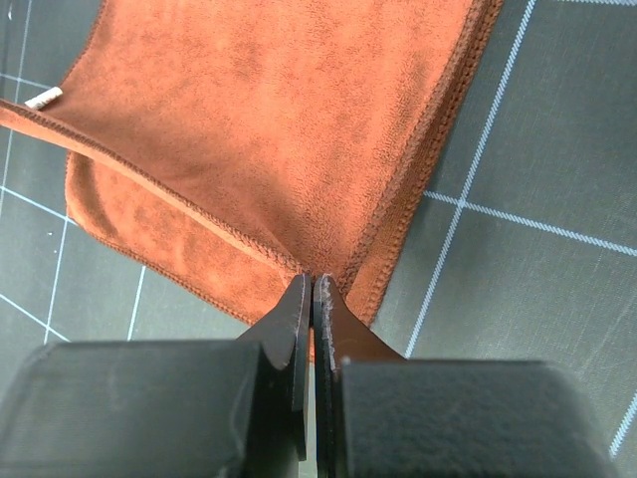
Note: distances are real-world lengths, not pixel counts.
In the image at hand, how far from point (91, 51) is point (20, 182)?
16.5 centimetres

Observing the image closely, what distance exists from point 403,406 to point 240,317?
0.802 feet

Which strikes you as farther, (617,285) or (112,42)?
(112,42)

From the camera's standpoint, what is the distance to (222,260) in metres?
0.257

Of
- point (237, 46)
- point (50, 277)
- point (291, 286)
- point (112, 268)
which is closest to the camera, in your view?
point (291, 286)

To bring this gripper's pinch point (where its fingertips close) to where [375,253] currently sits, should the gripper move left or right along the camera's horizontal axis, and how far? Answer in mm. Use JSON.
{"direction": "right", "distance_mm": 33}

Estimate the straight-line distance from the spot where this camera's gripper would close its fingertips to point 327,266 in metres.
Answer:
0.050

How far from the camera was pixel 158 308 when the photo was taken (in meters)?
0.306

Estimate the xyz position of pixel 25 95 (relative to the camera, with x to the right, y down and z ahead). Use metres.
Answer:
(-0.281, -0.137, 0.368)

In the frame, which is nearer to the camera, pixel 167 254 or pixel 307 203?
pixel 307 203

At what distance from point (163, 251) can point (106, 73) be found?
14.3cm

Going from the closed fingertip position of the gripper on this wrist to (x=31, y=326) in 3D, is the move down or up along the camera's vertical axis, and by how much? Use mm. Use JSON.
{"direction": "down", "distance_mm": 68}

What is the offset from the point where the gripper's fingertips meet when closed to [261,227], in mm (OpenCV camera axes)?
(-29, -24, 63)

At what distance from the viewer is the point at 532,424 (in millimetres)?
30

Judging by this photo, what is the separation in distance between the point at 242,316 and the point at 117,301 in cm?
13.3

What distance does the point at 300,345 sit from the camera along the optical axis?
84 mm

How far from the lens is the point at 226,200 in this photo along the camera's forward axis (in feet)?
0.740

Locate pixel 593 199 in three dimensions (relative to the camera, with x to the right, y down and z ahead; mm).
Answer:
(131, -19, 184)

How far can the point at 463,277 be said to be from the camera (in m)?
0.211

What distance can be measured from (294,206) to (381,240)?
2.00 inches

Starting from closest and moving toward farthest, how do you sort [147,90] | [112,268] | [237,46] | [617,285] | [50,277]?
[617,285]
[237,46]
[147,90]
[112,268]
[50,277]

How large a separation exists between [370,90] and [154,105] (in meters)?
0.156

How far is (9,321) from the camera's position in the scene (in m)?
0.394

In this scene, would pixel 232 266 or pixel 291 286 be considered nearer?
pixel 291 286

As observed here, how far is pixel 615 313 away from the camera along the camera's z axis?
0.599 ft

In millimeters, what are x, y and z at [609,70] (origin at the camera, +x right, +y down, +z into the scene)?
(135, -78, 180)

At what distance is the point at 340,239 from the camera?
0.200 m
